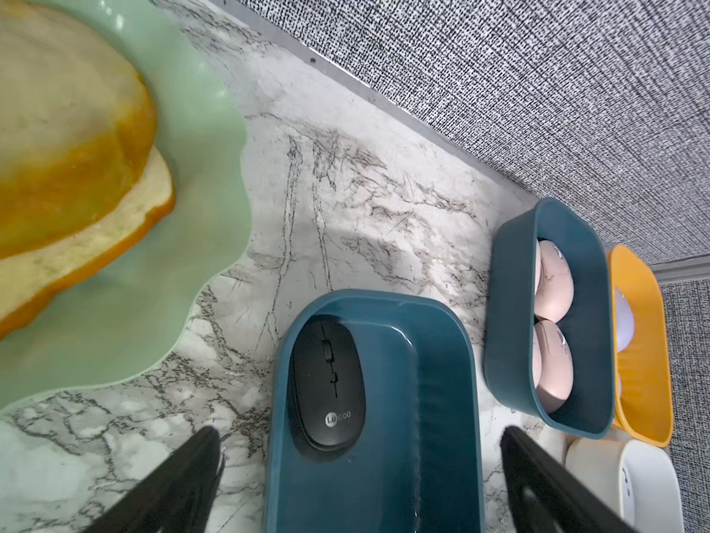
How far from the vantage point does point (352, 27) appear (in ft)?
1.008

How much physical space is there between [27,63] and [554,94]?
436 millimetres

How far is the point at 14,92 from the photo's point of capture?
11.9 cm

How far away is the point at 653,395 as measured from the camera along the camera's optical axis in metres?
0.423

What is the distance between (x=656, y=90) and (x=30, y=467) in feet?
1.944

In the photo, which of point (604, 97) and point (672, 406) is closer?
point (604, 97)

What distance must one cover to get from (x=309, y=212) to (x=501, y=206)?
279 mm

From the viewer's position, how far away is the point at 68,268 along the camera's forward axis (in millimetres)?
158

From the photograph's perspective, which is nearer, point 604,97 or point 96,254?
point 96,254

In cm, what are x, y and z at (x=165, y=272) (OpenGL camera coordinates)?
(-11.7, -0.4, -18.4)

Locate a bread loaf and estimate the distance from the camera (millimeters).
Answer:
(34, 161), 123 millimeters

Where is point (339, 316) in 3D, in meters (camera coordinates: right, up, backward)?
(-0.013, -0.039, -0.243)

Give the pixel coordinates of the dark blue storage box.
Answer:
[380, 300]

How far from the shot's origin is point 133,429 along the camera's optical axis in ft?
0.594

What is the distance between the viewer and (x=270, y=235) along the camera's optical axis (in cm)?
24.5

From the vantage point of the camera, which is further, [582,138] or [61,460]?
[582,138]

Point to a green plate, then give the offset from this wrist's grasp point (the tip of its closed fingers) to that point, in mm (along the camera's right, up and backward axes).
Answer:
(197, 230), offset (-103, 74, -100)

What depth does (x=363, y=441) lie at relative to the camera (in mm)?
245

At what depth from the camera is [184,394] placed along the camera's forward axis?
0.197 metres

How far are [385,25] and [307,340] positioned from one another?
297mm
